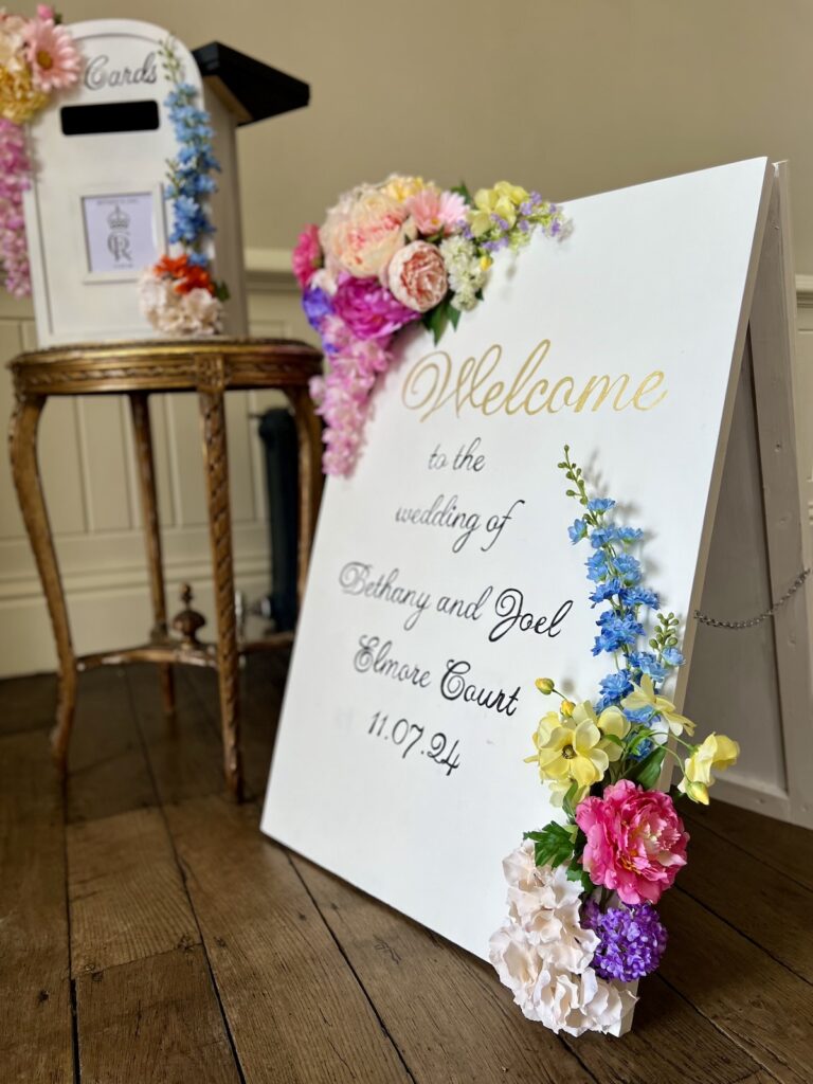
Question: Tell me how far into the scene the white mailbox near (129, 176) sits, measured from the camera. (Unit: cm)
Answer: 196.5cm

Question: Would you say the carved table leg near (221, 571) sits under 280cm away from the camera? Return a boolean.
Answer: True

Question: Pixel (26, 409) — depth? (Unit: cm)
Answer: 201.0cm

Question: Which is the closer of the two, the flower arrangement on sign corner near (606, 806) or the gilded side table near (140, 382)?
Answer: The flower arrangement on sign corner

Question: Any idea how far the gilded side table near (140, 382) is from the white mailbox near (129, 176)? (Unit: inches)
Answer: 13.3in

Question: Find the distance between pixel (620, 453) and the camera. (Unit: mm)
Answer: 1523mm

